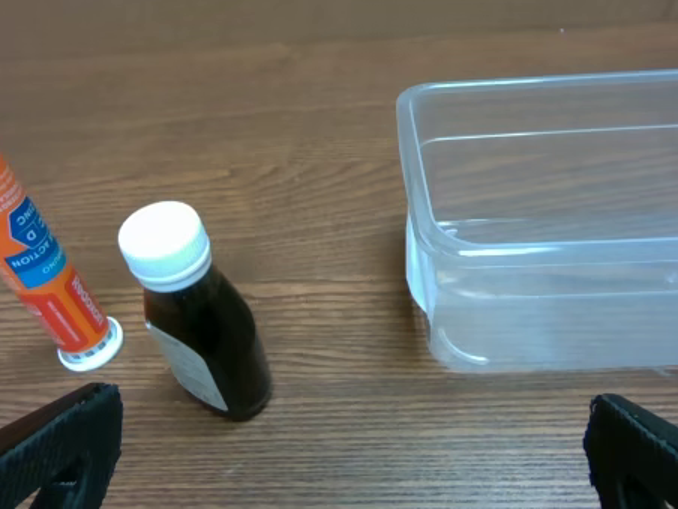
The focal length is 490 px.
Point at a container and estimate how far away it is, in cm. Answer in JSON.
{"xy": [618, 192], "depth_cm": 32.1}
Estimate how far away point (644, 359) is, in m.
0.242
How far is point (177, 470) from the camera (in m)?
0.222
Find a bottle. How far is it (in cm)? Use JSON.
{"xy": [198, 316], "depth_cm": 18.9}
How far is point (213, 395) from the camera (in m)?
0.221
